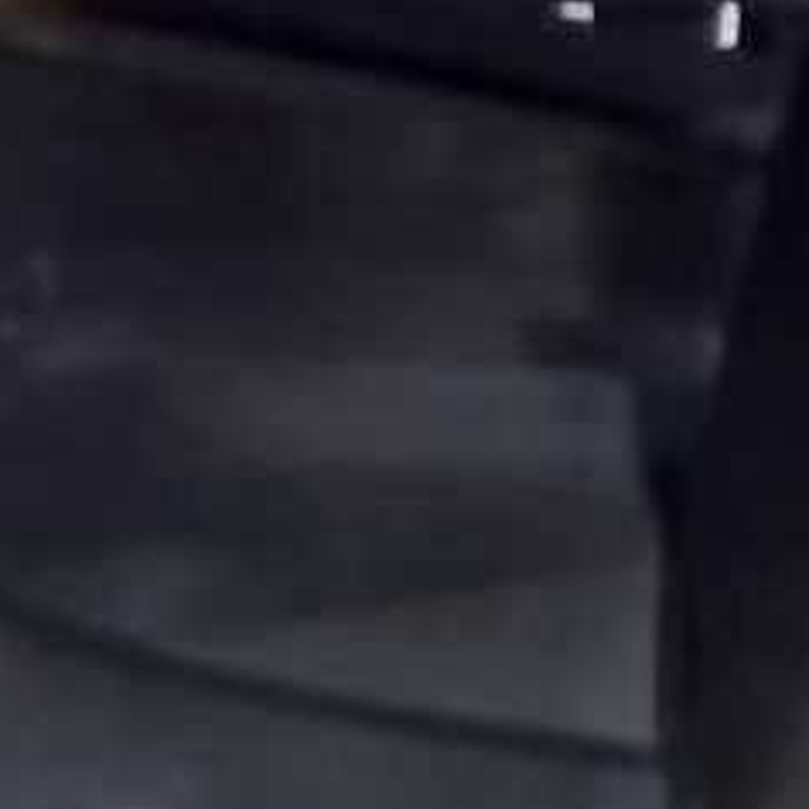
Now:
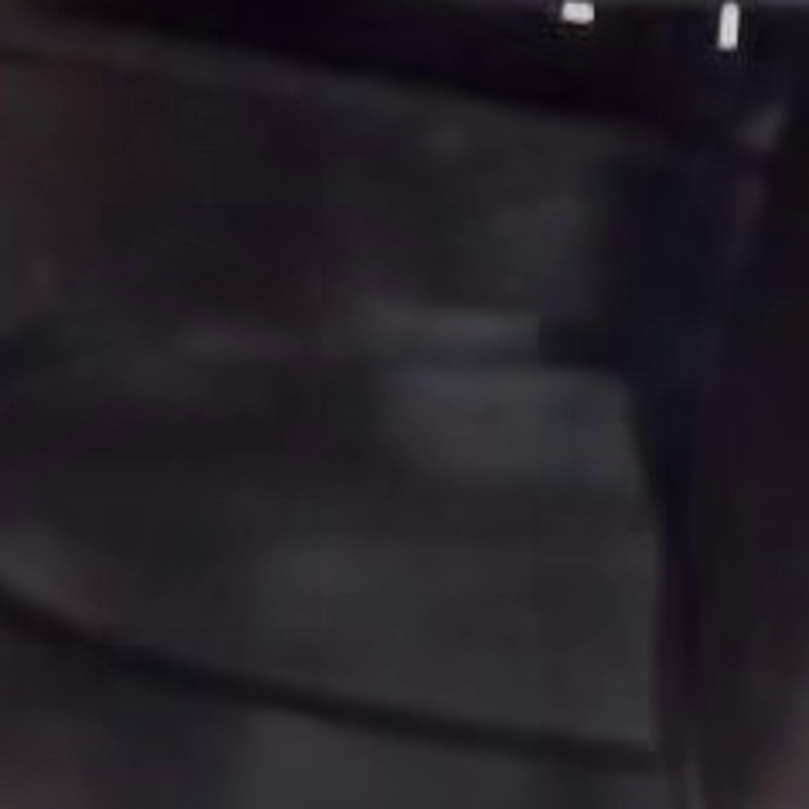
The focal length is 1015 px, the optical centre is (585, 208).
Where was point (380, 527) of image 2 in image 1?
moved
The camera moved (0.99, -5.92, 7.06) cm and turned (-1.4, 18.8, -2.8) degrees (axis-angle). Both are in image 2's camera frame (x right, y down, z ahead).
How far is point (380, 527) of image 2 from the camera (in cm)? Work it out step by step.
In image 1: it moved, so can't triangulate
Depth ~ 10.4 cm
